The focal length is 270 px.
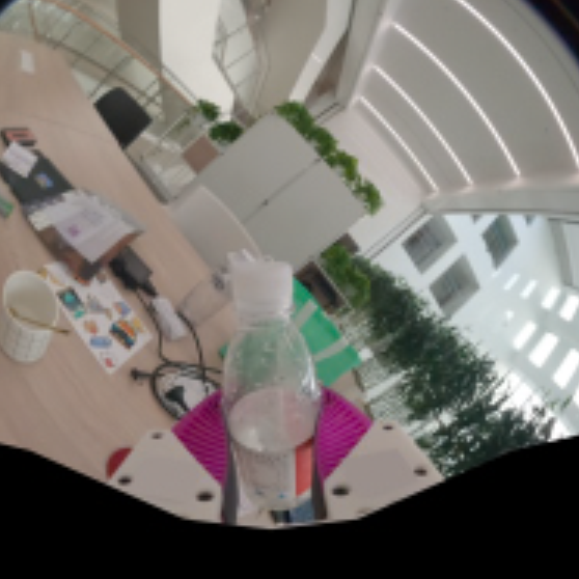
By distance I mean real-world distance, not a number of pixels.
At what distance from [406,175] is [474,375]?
241.97 inches

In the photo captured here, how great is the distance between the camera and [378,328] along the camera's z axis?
411.4 cm

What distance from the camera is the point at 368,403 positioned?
296.0 cm

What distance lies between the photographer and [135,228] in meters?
0.520

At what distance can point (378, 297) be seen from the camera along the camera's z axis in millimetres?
4363

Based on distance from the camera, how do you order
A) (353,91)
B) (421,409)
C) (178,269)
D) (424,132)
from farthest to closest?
(353,91) → (424,132) → (421,409) → (178,269)

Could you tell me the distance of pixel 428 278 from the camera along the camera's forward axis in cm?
618.6

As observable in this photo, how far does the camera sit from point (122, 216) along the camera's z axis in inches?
20.61

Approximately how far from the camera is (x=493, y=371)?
192.1cm

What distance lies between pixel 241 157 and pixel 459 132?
450.8 cm

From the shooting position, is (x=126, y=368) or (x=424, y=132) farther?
(x=424, y=132)

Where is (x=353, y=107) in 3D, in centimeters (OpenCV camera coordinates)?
(190.2, -512.7, 629.0)

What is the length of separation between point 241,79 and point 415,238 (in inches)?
219.26

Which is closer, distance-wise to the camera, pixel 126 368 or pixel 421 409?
pixel 126 368

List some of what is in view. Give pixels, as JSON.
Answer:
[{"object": "clear water bottle", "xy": [269, 381]}, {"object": "white cup", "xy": [29, 312]}]

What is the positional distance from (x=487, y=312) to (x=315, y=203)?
4499mm

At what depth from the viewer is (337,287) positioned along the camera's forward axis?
113.71 inches

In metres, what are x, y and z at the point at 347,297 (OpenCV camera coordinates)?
(0.624, 0.085, 2.900)
